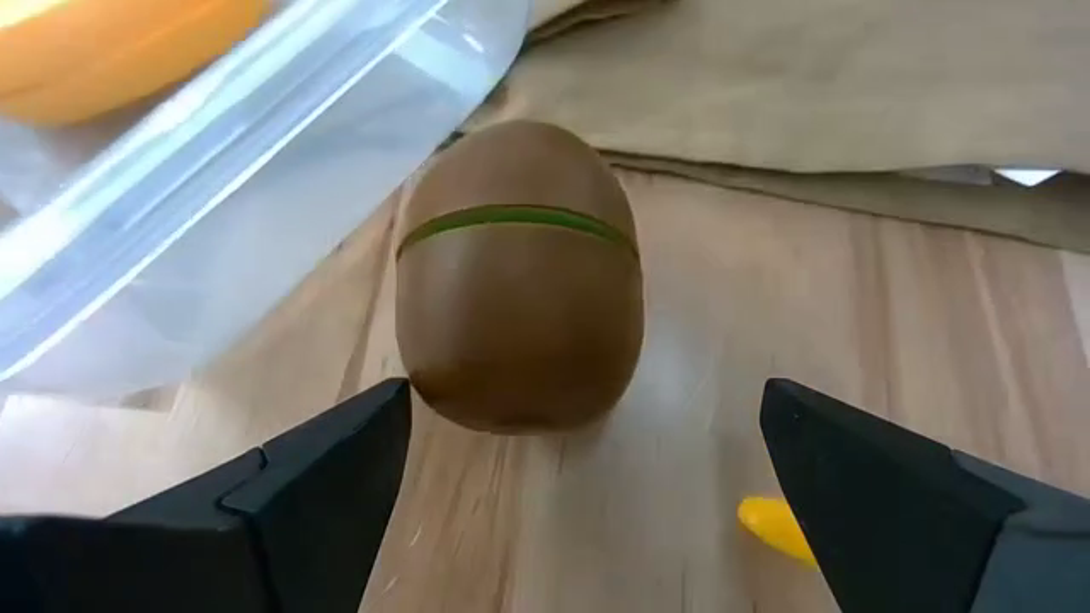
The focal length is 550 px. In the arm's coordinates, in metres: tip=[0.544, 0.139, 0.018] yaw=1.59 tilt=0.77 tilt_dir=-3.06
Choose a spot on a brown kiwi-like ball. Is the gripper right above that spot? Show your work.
Brown kiwi-like ball: pixel (520, 278)
Where the gripper would land: (598, 407)
Error right in the image ≈ -0.014 m
Error up in the image ≈ 0.018 m
Image right, in the arm's axes = (cos(yaw), sin(yaw)) = (cos(1.59), sin(1.59)) = (-0.019, 1.000)
Image up, in the arm's axes = (-sin(yaw), cos(yaw)) = (-1.000, -0.019)
Move = error right · image right + error up · image up = -0.014 · (-0.019, 1.000) + 0.018 · (-1.000, -0.019) = (-0.018, -0.014) m
Goal = tip + move = (0.544, 0.139) + (-0.018, -0.014) = (0.526, 0.125) m
Distance to move = √((-0.018)² + (-0.014)²) = 0.023 m
Lined up (within 0.02 m)? 0.023 ≥ 0.02, so no
